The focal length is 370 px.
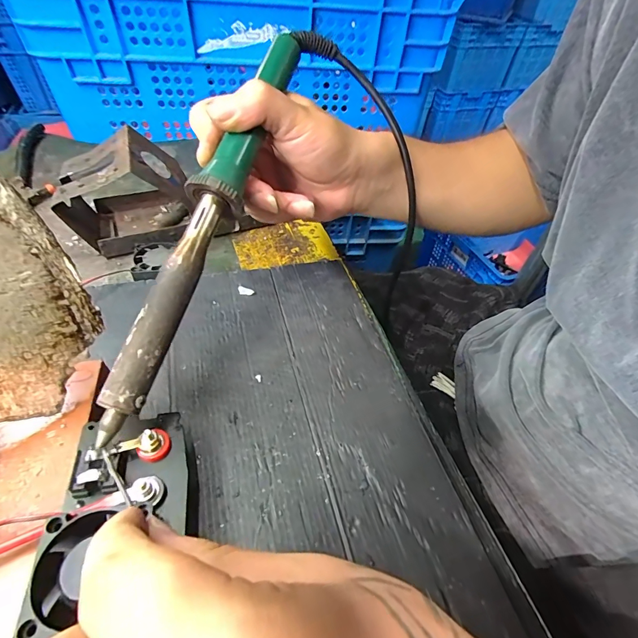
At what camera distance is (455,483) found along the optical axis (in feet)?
0.689

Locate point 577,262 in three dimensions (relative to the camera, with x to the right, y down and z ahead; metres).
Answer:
(0.195, -0.042, 0.276)

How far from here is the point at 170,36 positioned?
466mm

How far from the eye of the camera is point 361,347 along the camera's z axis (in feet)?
0.878

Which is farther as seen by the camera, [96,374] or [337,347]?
[337,347]

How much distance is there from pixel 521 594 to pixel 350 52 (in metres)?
0.600

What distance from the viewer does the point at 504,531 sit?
29.5 cm

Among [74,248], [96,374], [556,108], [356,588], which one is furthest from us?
[74,248]

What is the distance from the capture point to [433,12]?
473 millimetres

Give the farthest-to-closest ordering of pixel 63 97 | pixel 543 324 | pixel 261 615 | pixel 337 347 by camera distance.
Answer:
pixel 63 97 → pixel 543 324 → pixel 337 347 → pixel 261 615

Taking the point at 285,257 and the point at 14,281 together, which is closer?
the point at 14,281

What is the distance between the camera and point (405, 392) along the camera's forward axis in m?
0.245

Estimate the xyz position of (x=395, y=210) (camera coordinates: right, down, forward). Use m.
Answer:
(0.062, -0.088, 0.297)

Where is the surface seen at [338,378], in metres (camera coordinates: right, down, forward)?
(0.013, 0.040, 0.248)

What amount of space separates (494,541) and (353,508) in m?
0.075

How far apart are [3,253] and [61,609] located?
0.465 ft

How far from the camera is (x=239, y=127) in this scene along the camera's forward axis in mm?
207

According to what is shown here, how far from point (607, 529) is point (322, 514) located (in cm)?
21.0

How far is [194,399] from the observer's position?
23.1cm

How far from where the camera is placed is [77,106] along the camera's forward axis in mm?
511

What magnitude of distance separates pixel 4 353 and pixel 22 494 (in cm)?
6.8

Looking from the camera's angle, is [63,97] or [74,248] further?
[63,97]

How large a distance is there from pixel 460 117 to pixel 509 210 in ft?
6.939
